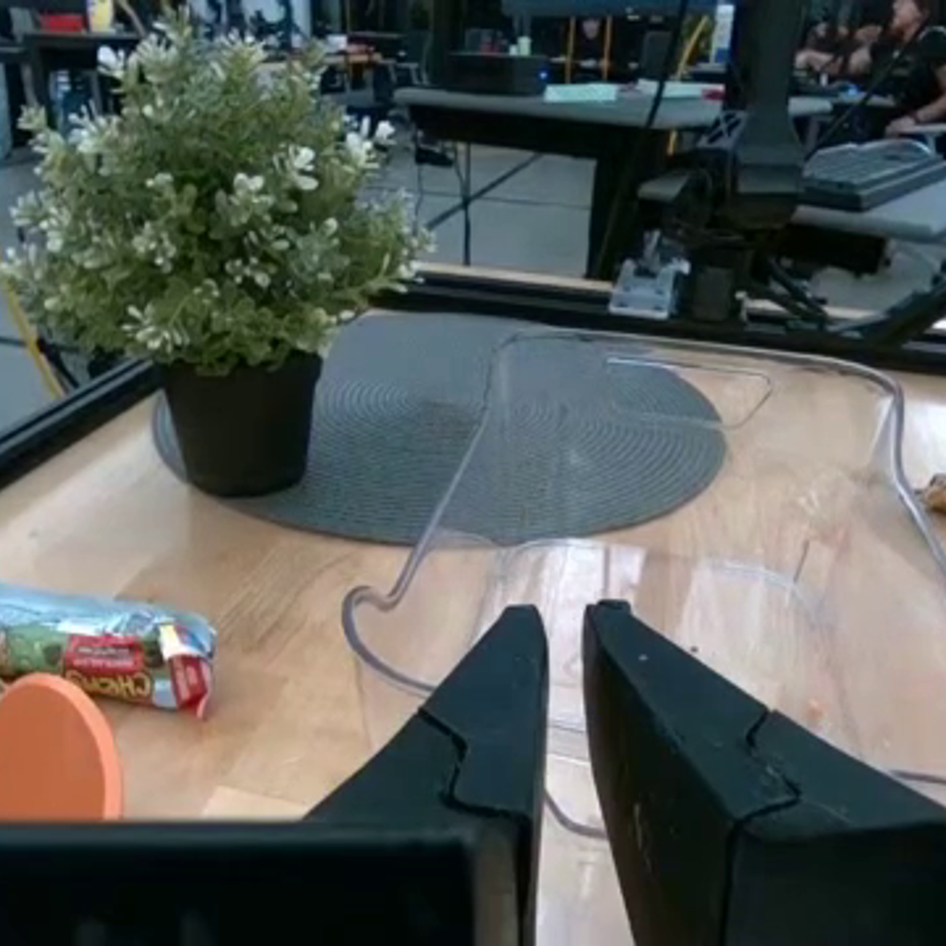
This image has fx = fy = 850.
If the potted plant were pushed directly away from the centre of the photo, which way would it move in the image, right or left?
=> left
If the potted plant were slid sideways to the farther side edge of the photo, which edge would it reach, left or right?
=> right
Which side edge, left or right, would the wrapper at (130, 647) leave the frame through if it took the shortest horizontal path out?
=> left
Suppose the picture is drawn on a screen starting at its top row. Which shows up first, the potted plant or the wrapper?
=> the potted plant
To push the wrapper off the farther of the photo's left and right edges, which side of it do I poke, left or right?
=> left
